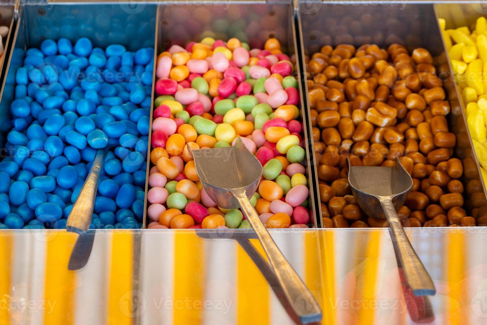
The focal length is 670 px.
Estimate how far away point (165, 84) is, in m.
0.721
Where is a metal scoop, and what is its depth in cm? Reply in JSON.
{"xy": [385, 204], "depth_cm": 59.3}
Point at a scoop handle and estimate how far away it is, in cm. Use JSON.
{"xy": [408, 254], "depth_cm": 52.1}
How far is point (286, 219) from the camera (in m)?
0.612
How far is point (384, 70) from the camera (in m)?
0.772
